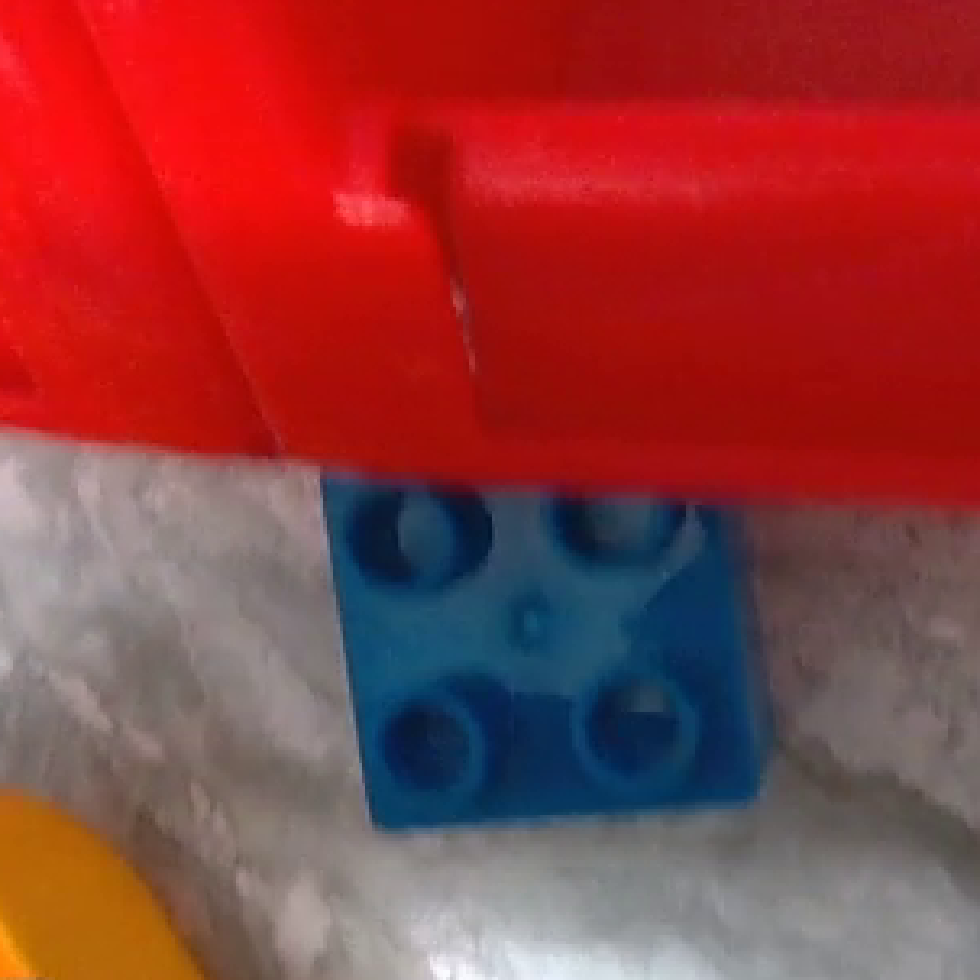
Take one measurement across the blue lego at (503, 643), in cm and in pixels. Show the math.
True span ≈ 3.2 cm
Opposite edges: (347, 656), (744, 624)
Span in pixels = √((744 - 347)² + (656 - 624)²) = 398 px
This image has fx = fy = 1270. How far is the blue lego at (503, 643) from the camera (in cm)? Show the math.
Distance = focal length × true span / span in pixels = 1270 × 3.2 / 398 = 10.2 cm
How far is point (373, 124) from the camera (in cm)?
6.8
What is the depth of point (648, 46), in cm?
10.9
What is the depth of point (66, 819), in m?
0.118
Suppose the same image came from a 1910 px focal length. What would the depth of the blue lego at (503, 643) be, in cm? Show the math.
Distance = focal length × true span / span in pixels = 1910 × 3.2 / 398 = 15.4 cm
